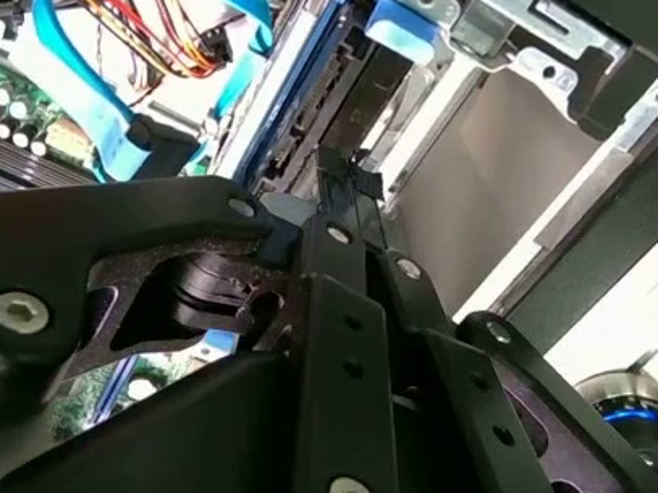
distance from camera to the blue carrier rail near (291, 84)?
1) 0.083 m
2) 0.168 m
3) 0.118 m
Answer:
2) 0.168 m
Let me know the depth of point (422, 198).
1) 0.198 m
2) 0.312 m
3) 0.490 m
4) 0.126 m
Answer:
2) 0.312 m
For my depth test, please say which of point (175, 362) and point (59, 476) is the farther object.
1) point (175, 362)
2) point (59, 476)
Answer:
1) point (175, 362)
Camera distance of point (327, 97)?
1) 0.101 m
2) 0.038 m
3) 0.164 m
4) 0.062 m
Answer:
3) 0.164 m
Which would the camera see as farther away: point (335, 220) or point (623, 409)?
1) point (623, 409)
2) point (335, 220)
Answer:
1) point (623, 409)
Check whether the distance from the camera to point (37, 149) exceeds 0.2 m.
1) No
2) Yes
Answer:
2) Yes
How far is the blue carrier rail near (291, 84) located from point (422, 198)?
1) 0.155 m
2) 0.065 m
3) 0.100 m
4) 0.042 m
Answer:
1) 0.155 m
